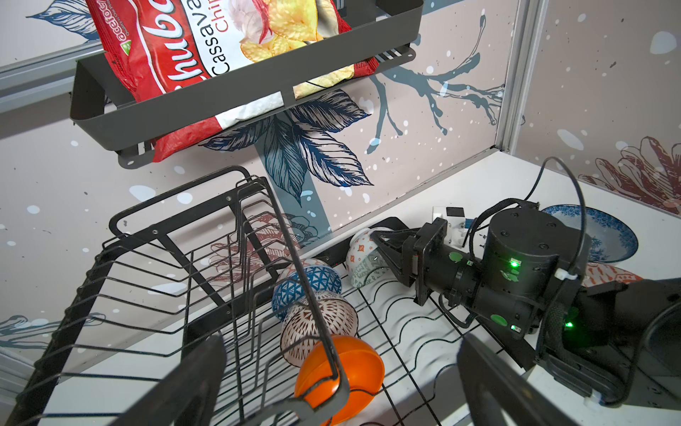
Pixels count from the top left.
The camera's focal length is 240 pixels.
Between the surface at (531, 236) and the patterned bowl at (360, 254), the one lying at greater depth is the patterned bowl at (360, 254).
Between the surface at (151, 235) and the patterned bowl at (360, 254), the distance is 12 inches.
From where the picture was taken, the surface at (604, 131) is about 20 inches away.
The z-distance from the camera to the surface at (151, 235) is 12 inches.
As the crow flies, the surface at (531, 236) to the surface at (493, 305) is 3 inches.
